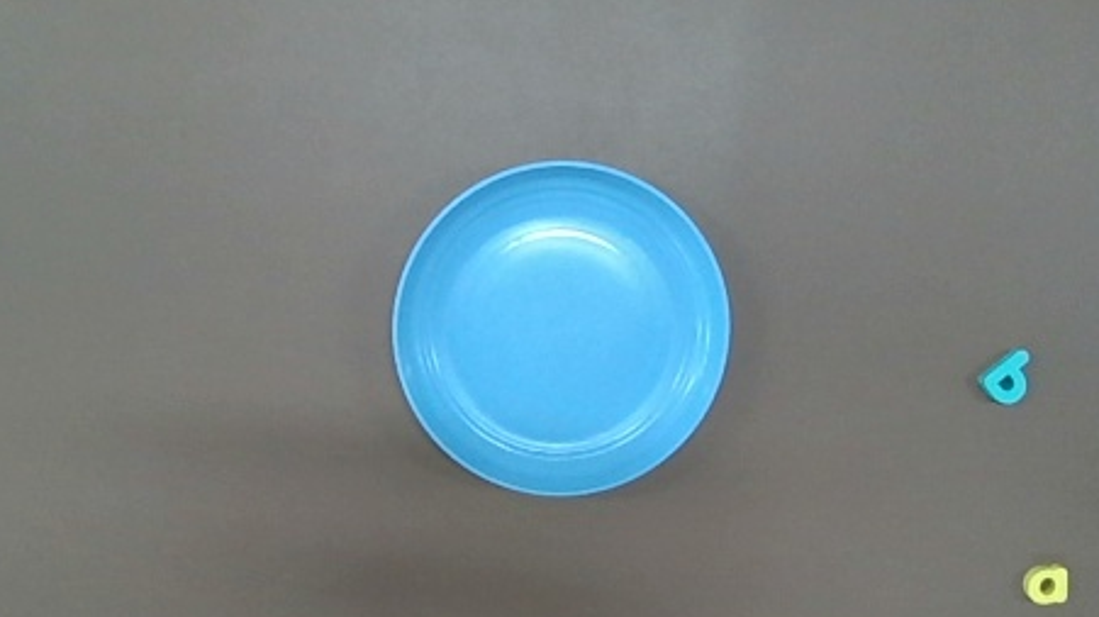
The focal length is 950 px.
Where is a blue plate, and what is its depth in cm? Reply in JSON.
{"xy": [564, 303], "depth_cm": 56.8}
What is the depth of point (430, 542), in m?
0.604
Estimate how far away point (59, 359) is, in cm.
58.4
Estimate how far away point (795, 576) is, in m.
0.606
